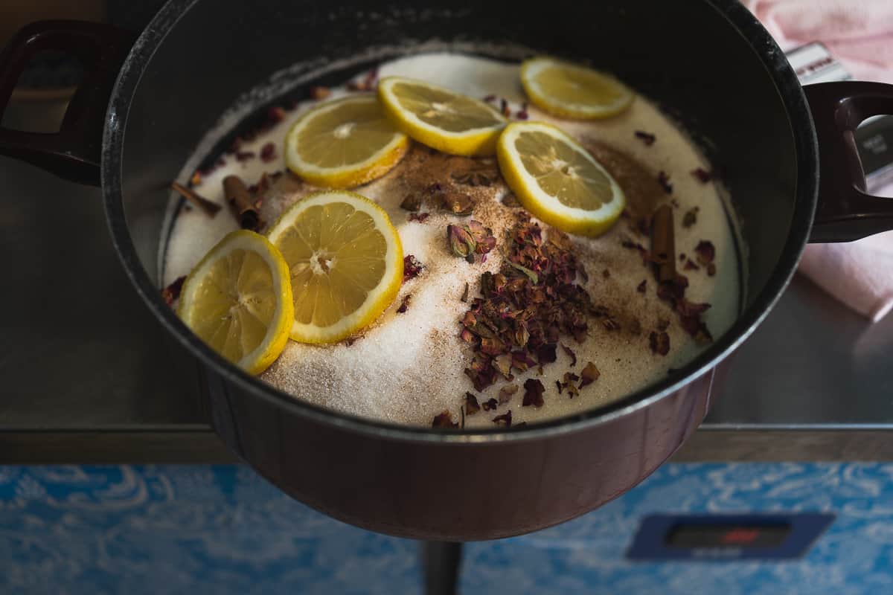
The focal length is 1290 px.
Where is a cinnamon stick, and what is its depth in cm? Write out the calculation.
Location: (664, 244)
Opposite edges: (661, 204), (665, 280)
Apparent span = √((665 - 661)² + (280 - 204)²) = 76 px
Actual span ≈ 3.2 cm
Depth = focal length × actual span / apparent span = 1290 × 3.2 / 76 = 54.3 cm
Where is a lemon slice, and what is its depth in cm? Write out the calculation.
Location: (338, 263)
Opposite edges: (336, 190), (338, 340)
Apparent span = √((338 - 336)² + (340 - 190)²) = 150 px
Actual span ≈ 5.9 cm
Depth = focal length × actual span / apparent span = 1290 × 5.9 / 150 = 50.7 cm
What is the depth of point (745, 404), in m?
0.555
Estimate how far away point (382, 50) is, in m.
0.618
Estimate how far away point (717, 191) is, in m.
0.572
